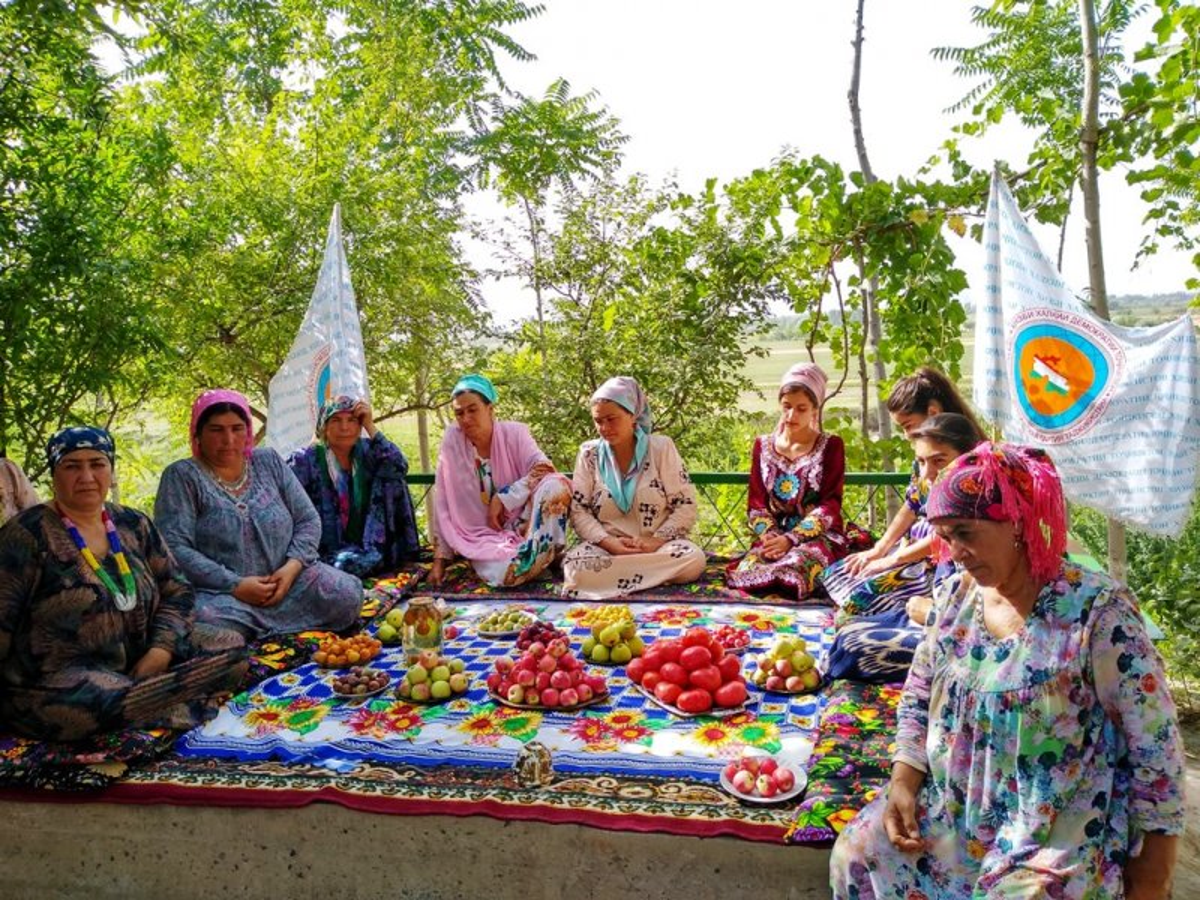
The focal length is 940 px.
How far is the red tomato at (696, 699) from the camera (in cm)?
362.5
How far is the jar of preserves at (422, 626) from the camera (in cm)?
419.1
